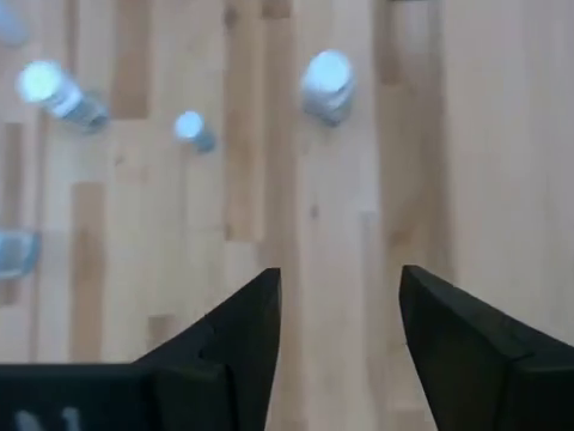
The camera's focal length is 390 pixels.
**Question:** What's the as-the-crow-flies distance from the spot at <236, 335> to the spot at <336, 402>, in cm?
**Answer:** I'd say 39.5 centimeters.

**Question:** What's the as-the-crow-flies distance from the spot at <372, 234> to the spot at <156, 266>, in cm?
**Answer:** I'd say 24.5 centimeters.

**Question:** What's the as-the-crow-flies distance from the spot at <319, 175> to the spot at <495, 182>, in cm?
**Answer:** I'd say 19.9 centimeters.

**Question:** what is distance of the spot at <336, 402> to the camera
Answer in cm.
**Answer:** The depth is 41.3 centimeters.

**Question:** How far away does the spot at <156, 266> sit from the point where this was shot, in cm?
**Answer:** The spot at <156, 266> sits about 44.2 centimeters away.

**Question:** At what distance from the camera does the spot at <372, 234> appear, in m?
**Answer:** It's roughly 0.429 meters from the lens.

